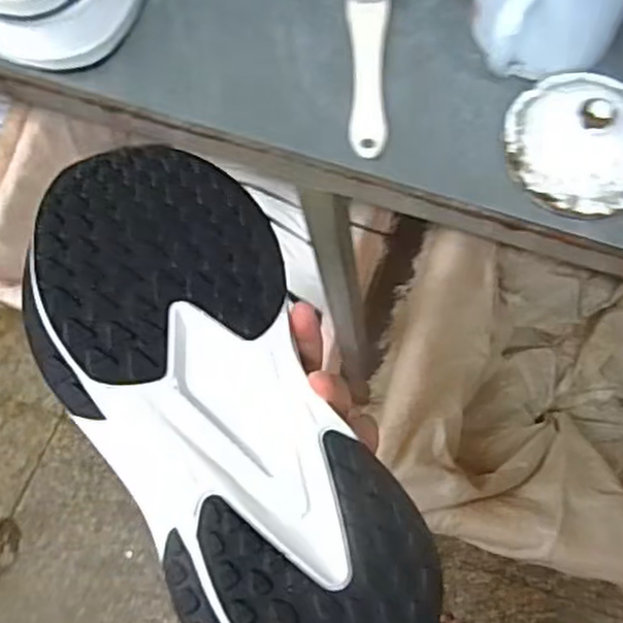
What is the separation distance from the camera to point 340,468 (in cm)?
31.1

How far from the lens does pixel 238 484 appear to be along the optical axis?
306mm

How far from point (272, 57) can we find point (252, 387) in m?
0.272

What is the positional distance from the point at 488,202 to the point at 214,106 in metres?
0.192

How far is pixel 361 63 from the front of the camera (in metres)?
0.492

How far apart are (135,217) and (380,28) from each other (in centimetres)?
23.2

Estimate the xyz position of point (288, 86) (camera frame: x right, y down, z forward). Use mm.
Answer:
(-12, -149, 497)

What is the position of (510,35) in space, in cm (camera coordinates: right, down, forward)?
(11.6, -15.8, 40.9)

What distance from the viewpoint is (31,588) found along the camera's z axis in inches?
53.15

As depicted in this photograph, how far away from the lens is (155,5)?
523mm

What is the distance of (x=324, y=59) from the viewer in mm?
501

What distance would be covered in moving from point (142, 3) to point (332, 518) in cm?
38.5

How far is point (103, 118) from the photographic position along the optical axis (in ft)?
1.732

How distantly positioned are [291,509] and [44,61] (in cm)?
35.2

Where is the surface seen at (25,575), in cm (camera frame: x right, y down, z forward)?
(-50.5, 48.0, 136.3)

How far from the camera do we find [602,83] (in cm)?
45.2

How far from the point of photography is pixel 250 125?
1.611ft

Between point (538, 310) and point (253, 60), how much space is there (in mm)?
750
